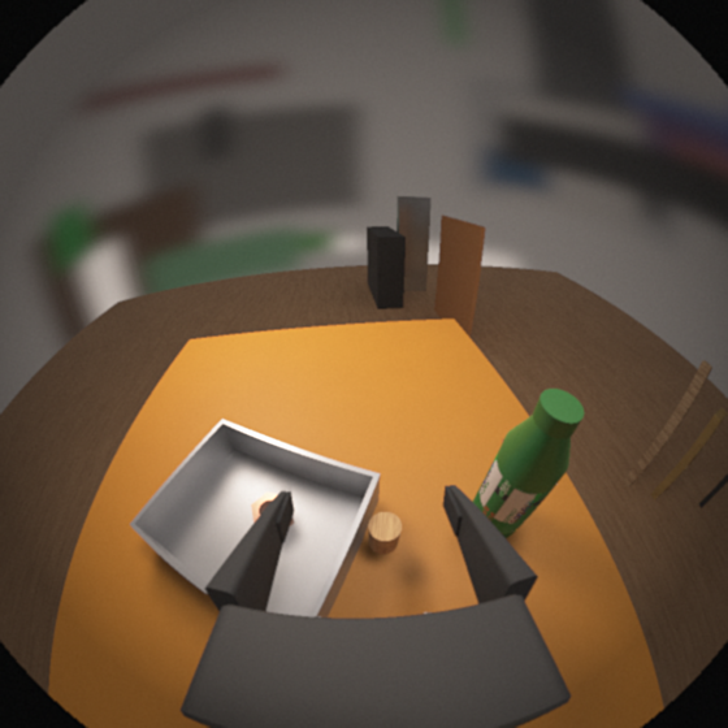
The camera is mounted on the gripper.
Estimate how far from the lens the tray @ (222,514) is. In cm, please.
Depth: 21.3cm.
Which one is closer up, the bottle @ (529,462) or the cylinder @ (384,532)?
The bottle, it seems.
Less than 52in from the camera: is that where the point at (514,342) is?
nope
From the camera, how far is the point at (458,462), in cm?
Depth: 26.7cm.
